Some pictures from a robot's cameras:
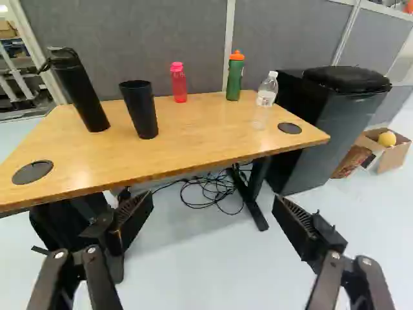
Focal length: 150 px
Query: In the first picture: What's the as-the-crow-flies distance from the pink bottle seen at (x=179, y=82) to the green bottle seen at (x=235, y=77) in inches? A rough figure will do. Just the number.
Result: 11
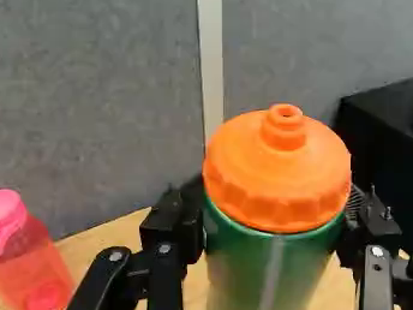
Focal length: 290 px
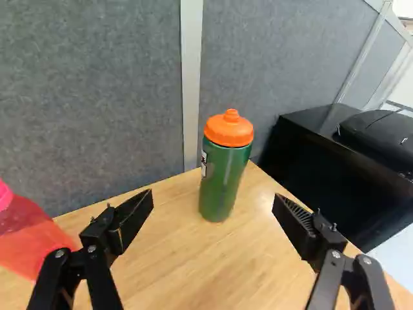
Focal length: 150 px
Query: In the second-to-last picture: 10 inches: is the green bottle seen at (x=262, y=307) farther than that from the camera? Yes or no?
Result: No.
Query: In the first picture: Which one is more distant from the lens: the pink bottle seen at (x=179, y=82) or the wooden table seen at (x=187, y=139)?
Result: pink bottle
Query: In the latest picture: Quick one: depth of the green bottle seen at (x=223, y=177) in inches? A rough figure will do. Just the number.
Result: 9
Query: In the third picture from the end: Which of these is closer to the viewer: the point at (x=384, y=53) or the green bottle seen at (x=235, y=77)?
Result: green bottle seen at (x=235, y=77)
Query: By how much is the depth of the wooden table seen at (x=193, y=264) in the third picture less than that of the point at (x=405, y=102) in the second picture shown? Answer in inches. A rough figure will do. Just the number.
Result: 15
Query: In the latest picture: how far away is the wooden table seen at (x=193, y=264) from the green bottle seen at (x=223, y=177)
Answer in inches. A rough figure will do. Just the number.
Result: 6
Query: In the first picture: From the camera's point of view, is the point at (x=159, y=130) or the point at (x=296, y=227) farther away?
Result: point at (x=159, y=130)
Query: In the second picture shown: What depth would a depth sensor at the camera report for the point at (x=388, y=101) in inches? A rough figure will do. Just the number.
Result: 25
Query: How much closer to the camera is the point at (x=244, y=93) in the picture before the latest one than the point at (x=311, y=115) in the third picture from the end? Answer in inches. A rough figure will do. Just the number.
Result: 10
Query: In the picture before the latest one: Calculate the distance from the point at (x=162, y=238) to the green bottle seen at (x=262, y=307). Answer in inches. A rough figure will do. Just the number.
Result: 3
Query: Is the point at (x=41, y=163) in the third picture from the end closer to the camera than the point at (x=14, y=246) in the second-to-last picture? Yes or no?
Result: No.
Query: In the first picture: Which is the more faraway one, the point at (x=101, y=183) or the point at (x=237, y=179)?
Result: point at (x=237, y=179)
